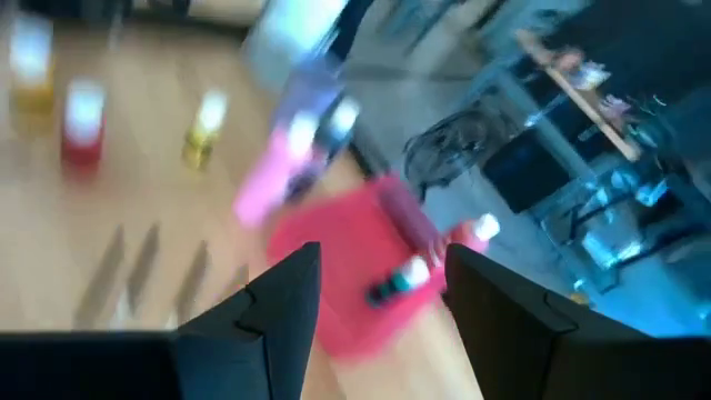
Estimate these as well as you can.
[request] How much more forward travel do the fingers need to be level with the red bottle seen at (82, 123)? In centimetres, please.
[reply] 23.4 centimeters
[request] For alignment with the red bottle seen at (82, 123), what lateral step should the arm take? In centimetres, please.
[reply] left by 25.9 centimeters
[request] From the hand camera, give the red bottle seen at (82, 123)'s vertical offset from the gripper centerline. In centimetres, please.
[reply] up by 0.3 centimeters
